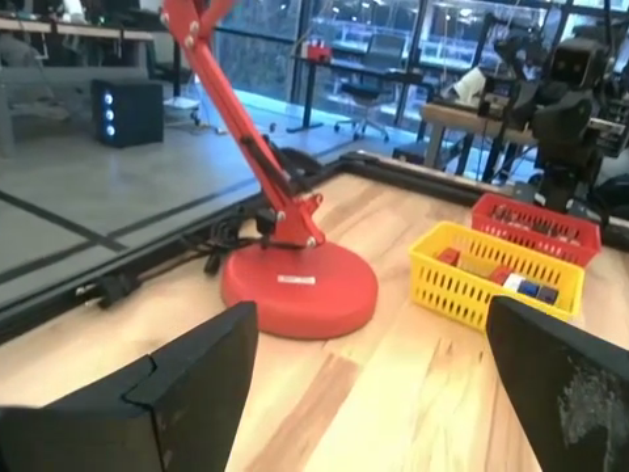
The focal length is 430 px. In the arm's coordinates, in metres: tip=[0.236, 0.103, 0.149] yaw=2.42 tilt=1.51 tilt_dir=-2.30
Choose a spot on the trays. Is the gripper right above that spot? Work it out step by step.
Trays: at (450, 287)
Where the gripper would land: below the picture
Error right in the picture ≈ 0.110 m
Error up in the picture ≈ 0.251 m
Picture right, in the arm's axes = (cos(yaw), sin(yaw)) = (cos(2.42), sin(2.42)) = (-0.751, 0.661)
Picture up, in the arm's axes = (-sin(yaw), cos(yaw)) = (-0.661, -0.751)
Move = error right * picture right + error up * picture up = 0.110 * (-0.751, 0.661) + 0.251 * (-0.661, -0.751) = (-0.249, -0.116) m
New position = tip + move = (0.236, 0.103) + (-0.249, -0.116) = (-0.013, -0.013) m
Distance to move = sqrt((-0.249)^2 + (-0.116)^2) = 0.275 m
Lined up (within 0.02 m)? 0.275 >= 0.02, so no
